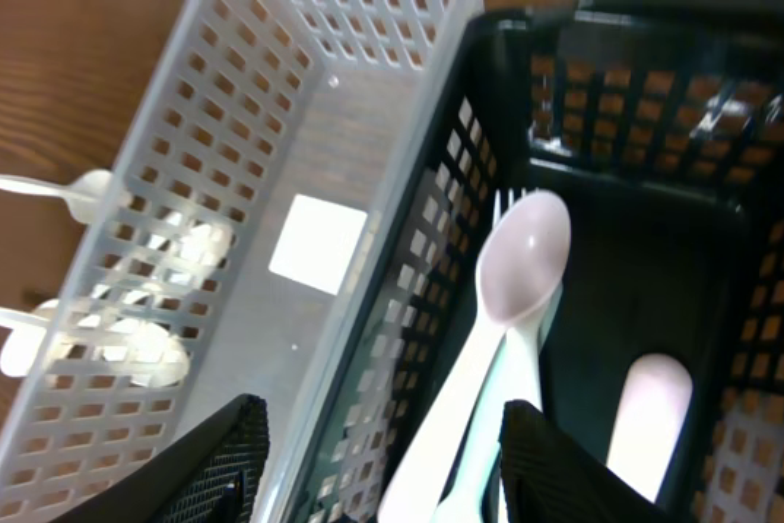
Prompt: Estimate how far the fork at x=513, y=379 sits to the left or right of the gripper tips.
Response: Just about 54 millimetres right.

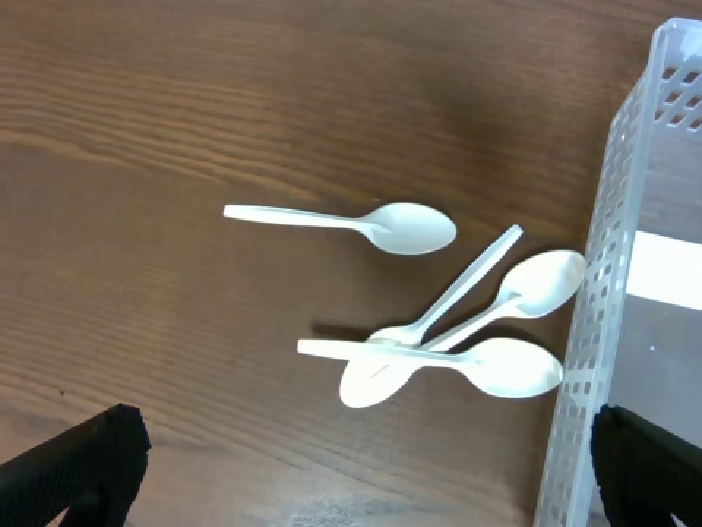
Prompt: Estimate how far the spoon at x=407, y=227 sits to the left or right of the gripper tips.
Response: Just about 31 millimetres right.

